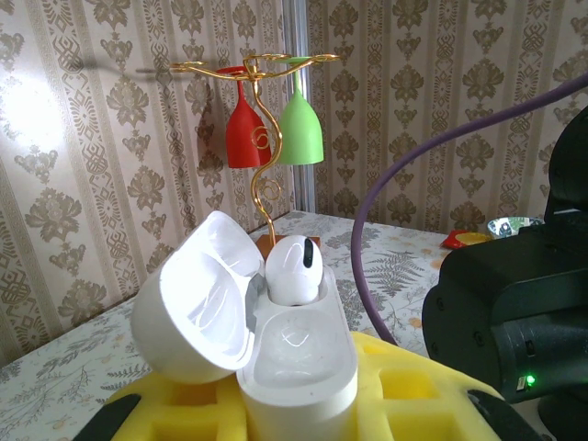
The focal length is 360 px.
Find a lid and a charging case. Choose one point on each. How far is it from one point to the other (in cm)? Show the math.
Lid: at (197, 299), depth ≈ 6.9 cm
Charging case: at (299, 363), depth ≈ 6.7 cm
Difference across the image ≈ 2.3 cm
Depth difference = 6.9 − 6.7 = 0.2 cm
Total distance = √(difference across the image² + depth difference²) = √(2.3² + 0.2²) = 2.3 cm
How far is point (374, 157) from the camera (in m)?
0.817
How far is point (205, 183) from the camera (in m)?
0.688
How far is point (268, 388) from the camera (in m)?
0.062
